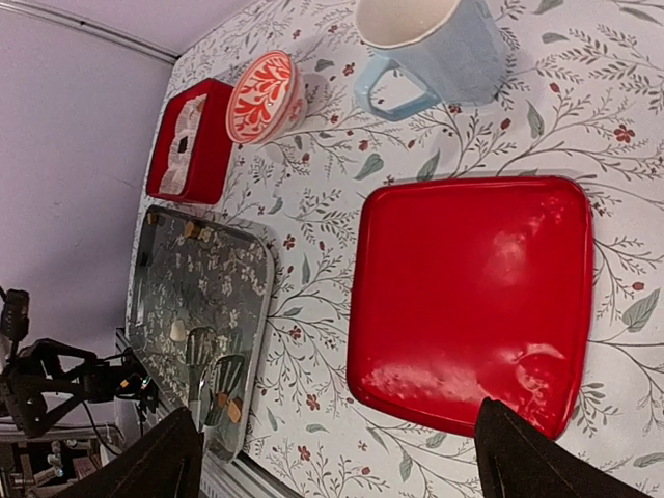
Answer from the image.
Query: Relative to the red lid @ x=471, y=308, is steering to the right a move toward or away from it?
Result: Toward.
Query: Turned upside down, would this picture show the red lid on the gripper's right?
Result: No.
